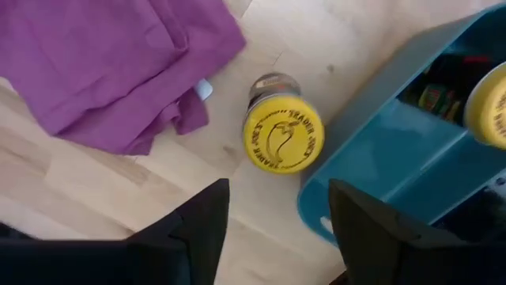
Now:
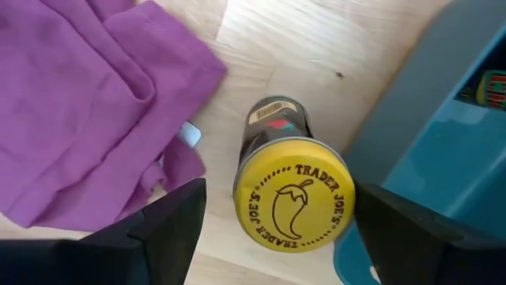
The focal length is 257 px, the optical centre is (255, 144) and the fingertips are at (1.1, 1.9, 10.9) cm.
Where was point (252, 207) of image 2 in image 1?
[255, 132]
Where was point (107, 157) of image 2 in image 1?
[134, 91]
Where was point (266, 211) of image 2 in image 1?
[264, 137]
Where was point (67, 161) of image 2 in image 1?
[99, 88]
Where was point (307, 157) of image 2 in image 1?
[298, 107]
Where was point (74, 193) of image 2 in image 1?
[98, 115]
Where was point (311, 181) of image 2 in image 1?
[297, 123]
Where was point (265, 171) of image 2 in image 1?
[269, 110]
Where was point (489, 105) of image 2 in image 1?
[424, 108]
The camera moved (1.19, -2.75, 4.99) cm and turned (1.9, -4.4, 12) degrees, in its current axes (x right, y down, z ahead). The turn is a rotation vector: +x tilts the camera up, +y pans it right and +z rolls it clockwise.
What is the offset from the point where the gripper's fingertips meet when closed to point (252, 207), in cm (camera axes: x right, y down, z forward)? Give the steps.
Match in image 1: (255, 132)
Lens distortion: small
Corrected for the turn = (255, 132) rotated by (-1.9, 4.4, -12) degrees = (273, 139)
Disparity in y = 139 − 207 = -68 px
Pixels from centre = 139 − 144 = -5 px
Depth = (focal length × move down − pixels from centre × move ahead) ÷ disparity = (257 × (-2.75) − (-5) × 4.99) ÷ (-68) = (-706.75 − (-24.95)) ÷ (-68) = -681.8 ÷ (-68) = 10.0 cm
Right of the camera = (x − centre x) × depth ÷ focal length = (252 − 255) × 10.0 ÷ 257 = -0.1 cm
Down from the camera = (y − centre y) × depth ÷ focal length = (207 − 144) × 10.0 ÷ 257 = 2.5 cm
From the fingertips = (right, down, depth) − fingertips = (-0.1, 2.5, 10.0) − (1.1, 1.9, 10.9) = (-1.2, 0.6, -0.9) cm
Between the fingers? yes
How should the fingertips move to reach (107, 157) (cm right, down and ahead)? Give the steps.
Match in image 1: (134, 91)
Lens distortion: small
Corrected for the turn = (134, 91) rotated by (-1.9, 4.4, -12) degrees = (151, 125)
Disparity in x = 151 − 107 = 44 px
Pixels from centre = 151 − 255 = -104 px
Depth = (focal length × move right − pixels from centre × move ahead) ÷ disparity = (257 × 1.19 − (-104) × 4.99) ÷ 44 = (305.83 − (-518.96)) ÷ 44 = 824.79 ÷ 44 = 18.7 cm
Right of the camera = (x − centre x) × depth ÷ focal length = (107 − 255) × 18.7 ÷ 257 = -10.8 cm
Down from the camera = (y − centre y) × depth ÷ focal length = (157 − 144) × 18.7 ÷ 257 = 0.9 cm
From the fingertips = (right, down, depth) − fingertips = (-10.8, 0.9, 18.7) − (1.1, 1.9, 10.9) = (-11.9, -1.0, 7.8) cm
Between the fingers? no
